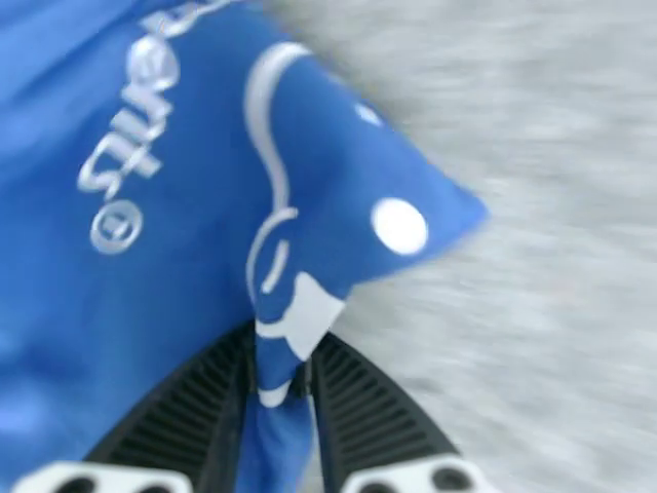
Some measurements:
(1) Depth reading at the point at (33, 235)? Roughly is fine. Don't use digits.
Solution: thirteen centimetres
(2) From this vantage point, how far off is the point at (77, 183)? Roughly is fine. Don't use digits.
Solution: thirteen centimetres
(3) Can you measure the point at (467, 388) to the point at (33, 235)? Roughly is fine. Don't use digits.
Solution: thirteen centimetres
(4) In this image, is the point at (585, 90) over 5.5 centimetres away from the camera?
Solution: yes
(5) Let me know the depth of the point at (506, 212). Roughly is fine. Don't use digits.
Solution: fourteen centimetres
